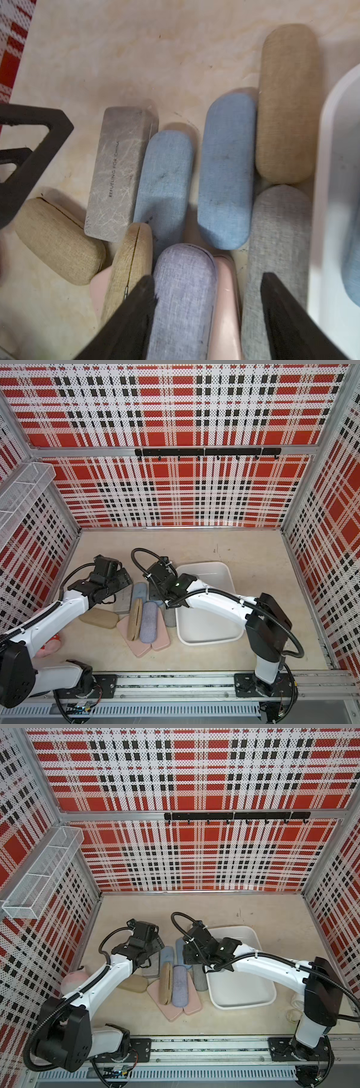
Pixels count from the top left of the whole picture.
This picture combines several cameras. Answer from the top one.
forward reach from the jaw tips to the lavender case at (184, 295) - 5.3 centimetres
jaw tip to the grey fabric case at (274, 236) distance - 11.6 centimetres
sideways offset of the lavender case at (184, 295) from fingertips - Left by 1.9 centimetres
